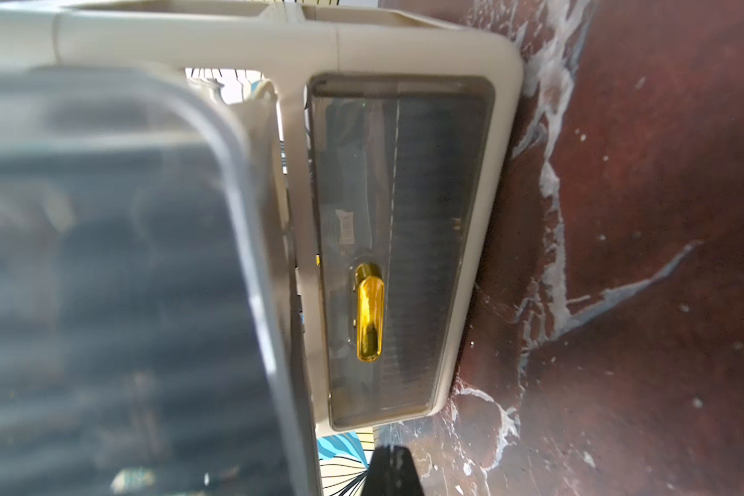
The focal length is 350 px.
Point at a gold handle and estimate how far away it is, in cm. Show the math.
Pixel: (369, 311)
Edges: (369, 263), (369, 362)
Size in pixels = 362 - 263 = 99 px
True size ~ 4.8 cm
Depth = focal length * true size / size in pixels = 350 * 4.8 / 99 = 17.0 cm
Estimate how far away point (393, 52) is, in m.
0.113
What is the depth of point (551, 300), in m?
0.127
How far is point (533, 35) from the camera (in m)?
0.125
